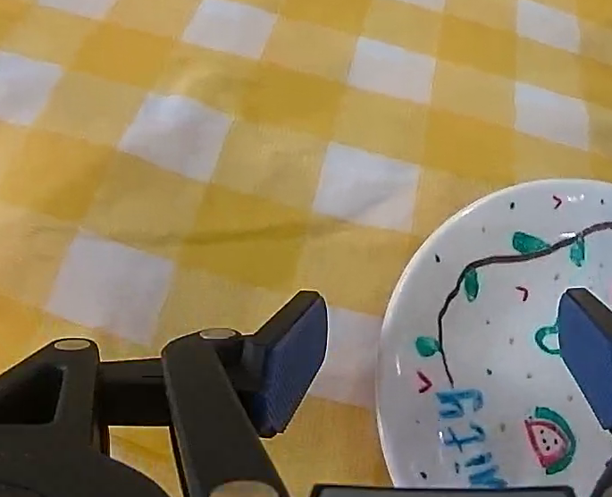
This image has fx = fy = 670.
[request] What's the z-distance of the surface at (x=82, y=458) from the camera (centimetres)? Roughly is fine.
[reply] 7 cm
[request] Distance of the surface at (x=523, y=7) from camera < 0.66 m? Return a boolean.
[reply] True
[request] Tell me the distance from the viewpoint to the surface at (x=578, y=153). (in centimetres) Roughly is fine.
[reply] 23 cm
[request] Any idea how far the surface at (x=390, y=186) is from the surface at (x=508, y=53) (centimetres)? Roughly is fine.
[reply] 9 cm
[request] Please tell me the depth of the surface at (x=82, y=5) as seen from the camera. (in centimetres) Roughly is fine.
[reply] 23 cm
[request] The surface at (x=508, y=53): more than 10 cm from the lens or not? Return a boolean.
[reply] True
